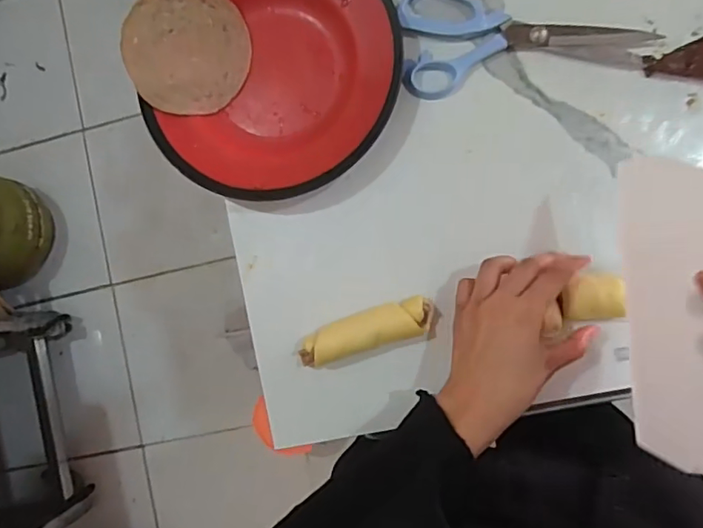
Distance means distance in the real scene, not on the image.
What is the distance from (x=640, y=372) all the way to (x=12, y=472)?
5.189 ft

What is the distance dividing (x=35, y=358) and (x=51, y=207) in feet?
1.276

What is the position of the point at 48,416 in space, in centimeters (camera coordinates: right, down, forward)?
(-71.6, 36.0, 128.9)

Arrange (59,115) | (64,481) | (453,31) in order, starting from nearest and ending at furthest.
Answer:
(453,31)
(64,481)
(59,115)

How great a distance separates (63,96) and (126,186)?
0.999ft

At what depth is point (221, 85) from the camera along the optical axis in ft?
1.531

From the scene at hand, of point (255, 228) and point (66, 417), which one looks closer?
point (255, 228)

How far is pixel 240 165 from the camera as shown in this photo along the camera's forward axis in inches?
17.66

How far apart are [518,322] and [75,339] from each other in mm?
1332

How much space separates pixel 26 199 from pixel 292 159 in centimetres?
110.9

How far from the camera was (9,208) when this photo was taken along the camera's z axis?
4.067ft

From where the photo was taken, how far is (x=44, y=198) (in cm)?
140.7

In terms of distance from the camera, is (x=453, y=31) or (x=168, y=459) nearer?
(x=453, y=31)

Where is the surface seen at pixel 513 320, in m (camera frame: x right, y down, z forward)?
(0.107, 0.037, 0.360)

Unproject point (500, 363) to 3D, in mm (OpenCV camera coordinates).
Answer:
(98, 66, 361)

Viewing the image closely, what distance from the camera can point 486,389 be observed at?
1.189 ft

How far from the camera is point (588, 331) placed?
39.0 cm

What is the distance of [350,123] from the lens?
17.22 inches

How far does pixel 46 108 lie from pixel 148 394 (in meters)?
0.801

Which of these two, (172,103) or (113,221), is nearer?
(172,103)

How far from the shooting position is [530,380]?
1.181ft

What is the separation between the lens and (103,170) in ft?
4.650

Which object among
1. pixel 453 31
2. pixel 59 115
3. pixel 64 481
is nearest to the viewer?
pixel 453 31
